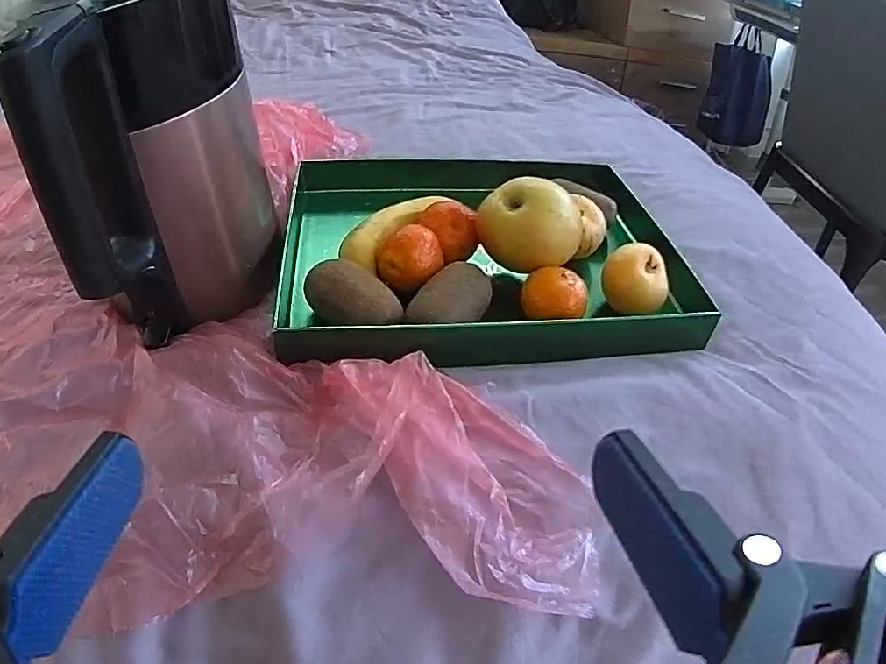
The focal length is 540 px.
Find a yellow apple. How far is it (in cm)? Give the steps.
Location: (526, 222)
Edges: (518, 177), (538, 266)
Size in the image = sqrt((538 - 518)**2 + (266 - 177)**2) = 91 px
Actual size ~ 6.3 cm
Distance from the camera = focal length * actual size / size in the image = 540 * 6.3 / 91 = 37.4 cm
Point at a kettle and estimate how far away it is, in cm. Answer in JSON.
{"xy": [117, 75], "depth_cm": 24.3}
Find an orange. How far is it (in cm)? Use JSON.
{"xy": [556, 293], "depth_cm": 33.1}
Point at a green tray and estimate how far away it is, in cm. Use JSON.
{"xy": [336, 194], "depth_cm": 48.5}
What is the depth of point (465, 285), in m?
0.34
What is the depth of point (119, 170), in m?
0.27
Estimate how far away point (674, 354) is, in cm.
31.7
